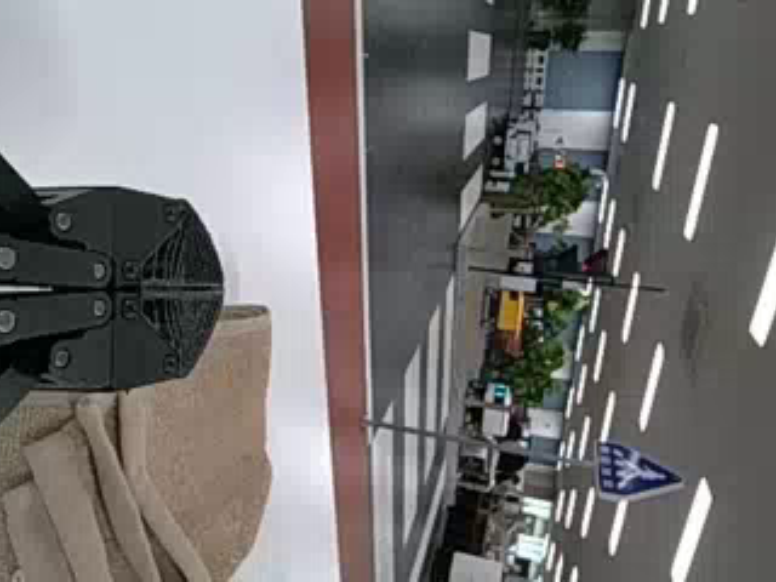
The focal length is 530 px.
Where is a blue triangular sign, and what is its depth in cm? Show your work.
Pixel: (634, 478)
Edge pixels: (595, 471), (672, 471)
Span in pixels = 672 − 595 = 77 px
Real span ≈ 46.7 cm
Depth = focal length × real span / span in pixels = 530 × 46.7 / 77 = 321.4 cm
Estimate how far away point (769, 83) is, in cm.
425.3
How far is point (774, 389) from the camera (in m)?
3.565
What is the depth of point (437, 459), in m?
6.850
